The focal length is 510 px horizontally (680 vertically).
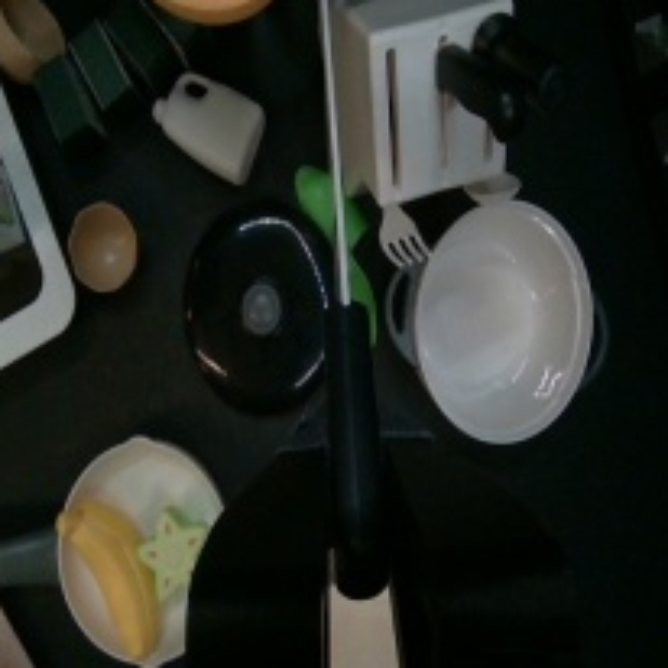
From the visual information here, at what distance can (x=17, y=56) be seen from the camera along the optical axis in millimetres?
306

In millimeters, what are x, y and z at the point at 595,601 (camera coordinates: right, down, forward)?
(202, 156, 388)

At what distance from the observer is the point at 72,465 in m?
0.350

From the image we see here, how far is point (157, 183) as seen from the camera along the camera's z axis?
1.144ft

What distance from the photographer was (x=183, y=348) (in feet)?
1.161

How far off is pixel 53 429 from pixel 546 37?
1.341 feet

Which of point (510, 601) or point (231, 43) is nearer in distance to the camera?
point (510, 601)

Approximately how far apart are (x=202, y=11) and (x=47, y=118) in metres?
0.166

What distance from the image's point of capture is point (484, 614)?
0.230 ft

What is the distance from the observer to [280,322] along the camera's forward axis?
1.096 feet

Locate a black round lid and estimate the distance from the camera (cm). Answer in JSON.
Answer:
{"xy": [257, 293], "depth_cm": 32.8}

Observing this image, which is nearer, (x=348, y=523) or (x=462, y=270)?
(x=348, y=523)

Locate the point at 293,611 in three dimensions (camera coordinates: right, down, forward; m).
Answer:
(-0.006, 0.029, 0.070)

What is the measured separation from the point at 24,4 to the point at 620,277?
1.413 ft

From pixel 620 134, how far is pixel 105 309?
382 mm

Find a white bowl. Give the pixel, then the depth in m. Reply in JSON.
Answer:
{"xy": [507, 309], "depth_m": 0.368}

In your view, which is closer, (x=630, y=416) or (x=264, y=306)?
(x=264, y=306)

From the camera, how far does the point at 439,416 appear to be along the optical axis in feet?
1.232

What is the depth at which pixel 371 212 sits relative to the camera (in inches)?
14.14
